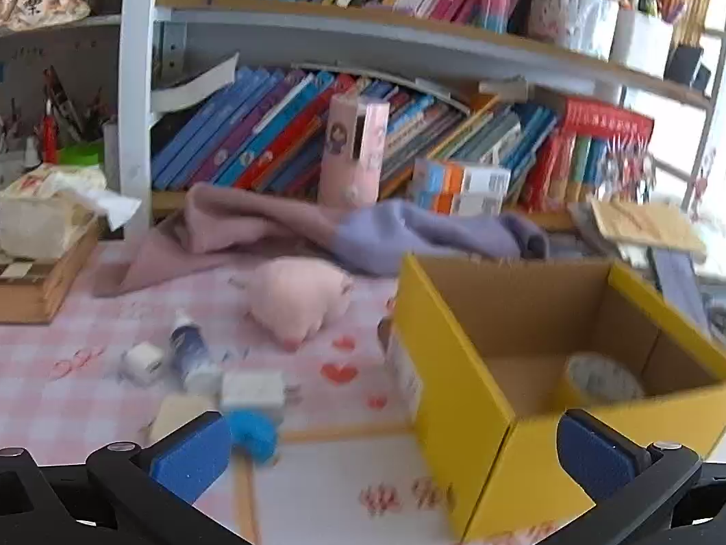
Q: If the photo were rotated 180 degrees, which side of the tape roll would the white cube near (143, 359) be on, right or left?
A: right
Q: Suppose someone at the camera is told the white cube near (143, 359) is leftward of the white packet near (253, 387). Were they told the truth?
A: yes
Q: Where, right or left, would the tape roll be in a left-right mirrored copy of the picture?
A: left
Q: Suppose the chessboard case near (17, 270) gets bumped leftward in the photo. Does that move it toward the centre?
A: no
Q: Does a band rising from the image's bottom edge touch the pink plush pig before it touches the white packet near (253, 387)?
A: no
